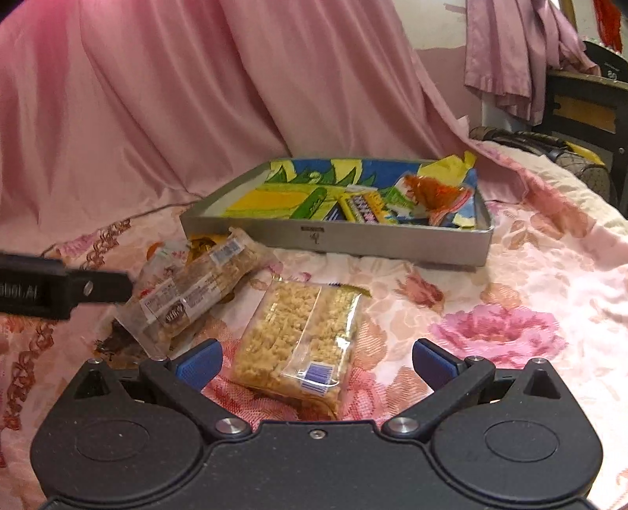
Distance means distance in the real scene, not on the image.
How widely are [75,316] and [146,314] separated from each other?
0.478 feet

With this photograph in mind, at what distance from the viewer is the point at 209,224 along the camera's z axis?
0.323 m

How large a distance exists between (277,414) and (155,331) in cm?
10.6

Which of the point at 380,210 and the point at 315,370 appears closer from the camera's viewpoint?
the point at 315,370

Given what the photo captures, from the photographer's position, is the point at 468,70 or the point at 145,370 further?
the point at 468,70

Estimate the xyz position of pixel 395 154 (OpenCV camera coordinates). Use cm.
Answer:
(13.7, -20.3, 47.0)

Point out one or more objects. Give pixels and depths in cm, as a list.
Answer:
- grey metal tray (334, 239): 27.7 cm

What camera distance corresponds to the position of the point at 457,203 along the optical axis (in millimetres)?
245

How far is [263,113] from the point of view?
0.484m

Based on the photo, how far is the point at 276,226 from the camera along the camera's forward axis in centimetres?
29.1

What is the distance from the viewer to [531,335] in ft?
0.600

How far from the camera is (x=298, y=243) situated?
0.968 ft

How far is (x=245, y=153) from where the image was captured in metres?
0.520

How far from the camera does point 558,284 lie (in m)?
0.218

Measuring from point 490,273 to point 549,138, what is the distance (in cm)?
43.9

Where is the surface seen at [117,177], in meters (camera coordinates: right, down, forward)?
(-0.415, -0.196, 0.485)

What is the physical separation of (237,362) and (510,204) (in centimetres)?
36.7

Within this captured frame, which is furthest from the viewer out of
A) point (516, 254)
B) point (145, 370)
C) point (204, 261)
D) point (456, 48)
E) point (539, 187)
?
point (456, 48)
